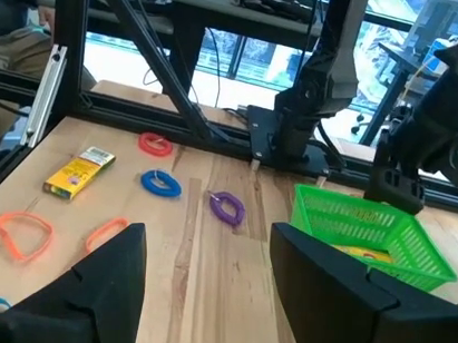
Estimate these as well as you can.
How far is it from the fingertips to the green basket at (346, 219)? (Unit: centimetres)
Approximately 39.5 cm
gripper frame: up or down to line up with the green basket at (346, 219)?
Down
